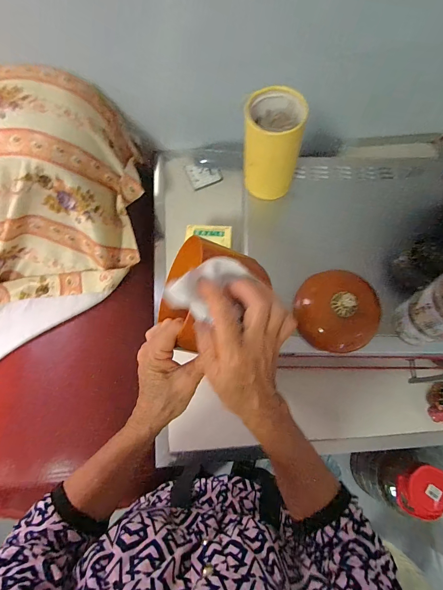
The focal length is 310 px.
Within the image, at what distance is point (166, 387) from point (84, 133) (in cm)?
60.3

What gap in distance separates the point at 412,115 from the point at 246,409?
920 millimetres

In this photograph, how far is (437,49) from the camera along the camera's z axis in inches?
29.00

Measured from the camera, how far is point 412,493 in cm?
79.8

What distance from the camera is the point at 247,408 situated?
28.0 cm

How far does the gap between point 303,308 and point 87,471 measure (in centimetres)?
33.7

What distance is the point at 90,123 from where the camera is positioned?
0.68m

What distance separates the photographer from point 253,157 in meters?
0.47

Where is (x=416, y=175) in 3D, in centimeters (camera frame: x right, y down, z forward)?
(33.4, -19.9, 52.2)

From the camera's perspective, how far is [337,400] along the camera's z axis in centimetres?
87.3

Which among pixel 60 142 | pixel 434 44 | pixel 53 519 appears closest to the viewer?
pixel 53 519

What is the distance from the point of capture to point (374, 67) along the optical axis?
826 millimetres

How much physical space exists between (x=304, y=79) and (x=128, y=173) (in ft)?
1.86

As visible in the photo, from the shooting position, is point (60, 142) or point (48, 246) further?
point (48, 246)

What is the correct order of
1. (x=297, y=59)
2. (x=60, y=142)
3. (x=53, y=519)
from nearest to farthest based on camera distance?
(x=53, y=519) < (x=60, y=142) < (x=297, y=59)

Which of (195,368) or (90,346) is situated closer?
(195,368)

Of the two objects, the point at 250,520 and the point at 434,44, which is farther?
the point at 434,44

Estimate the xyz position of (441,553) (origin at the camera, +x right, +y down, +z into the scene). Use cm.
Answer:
(77.6, 91.5, 98.1)

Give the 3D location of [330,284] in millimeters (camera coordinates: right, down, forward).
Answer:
(158, -13, 437)

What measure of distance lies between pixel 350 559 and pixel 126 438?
242mm

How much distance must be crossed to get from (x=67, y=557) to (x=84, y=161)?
654mm

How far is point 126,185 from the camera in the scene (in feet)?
2.41

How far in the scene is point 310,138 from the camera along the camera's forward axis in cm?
95.5
